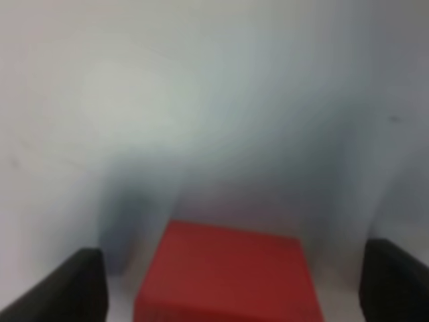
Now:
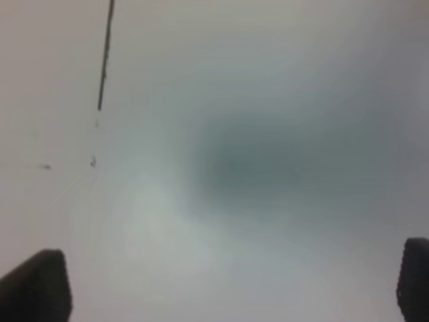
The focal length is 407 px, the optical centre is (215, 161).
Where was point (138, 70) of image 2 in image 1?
out of view
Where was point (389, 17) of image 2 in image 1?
out of view
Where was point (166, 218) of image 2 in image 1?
out of view
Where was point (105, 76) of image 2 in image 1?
out of view
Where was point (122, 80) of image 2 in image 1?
out of view
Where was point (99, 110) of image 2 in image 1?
out of view
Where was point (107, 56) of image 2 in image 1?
out of view
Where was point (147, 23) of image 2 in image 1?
out of view
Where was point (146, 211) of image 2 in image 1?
out of view
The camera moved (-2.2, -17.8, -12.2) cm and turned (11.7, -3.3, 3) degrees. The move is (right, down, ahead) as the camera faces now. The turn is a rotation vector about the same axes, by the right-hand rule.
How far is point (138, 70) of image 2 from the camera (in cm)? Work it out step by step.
Same point in image 1: out of view, so can't triangulate
Depth ≈ 23.6 cm
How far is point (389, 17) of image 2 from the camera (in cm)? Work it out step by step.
Same point in image 1: out of view, so can't triangulate
Depth ≈ 22.3 cm
